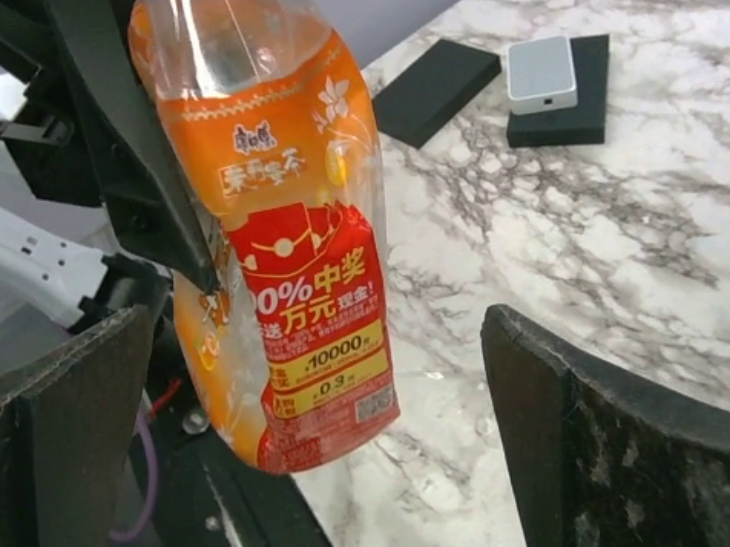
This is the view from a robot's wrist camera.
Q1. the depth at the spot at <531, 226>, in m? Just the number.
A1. 0.603

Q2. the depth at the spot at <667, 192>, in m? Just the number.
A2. 0.577

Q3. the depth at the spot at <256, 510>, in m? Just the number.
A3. 0.520

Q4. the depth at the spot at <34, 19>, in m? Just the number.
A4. 0.264

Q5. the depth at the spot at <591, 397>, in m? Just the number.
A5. 0.090

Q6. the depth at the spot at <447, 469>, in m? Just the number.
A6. 0.493

